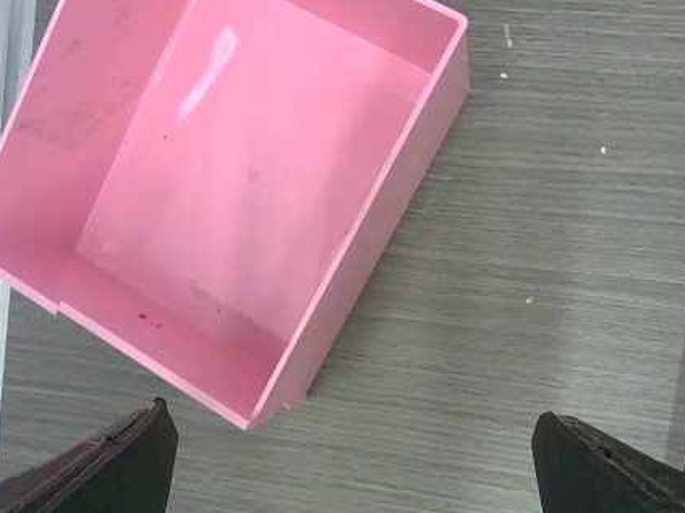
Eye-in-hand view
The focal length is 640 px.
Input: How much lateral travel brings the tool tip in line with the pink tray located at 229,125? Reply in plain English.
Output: Relative to the jaws, the side-to-side position of the pink tray located at 229,125 is 6.4 cm left.
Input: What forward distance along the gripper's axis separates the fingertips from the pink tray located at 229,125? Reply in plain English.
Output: The pink tray located at 229,125 lies ahead of the gripper tips, along the gripper axis, by 19.8 cm.
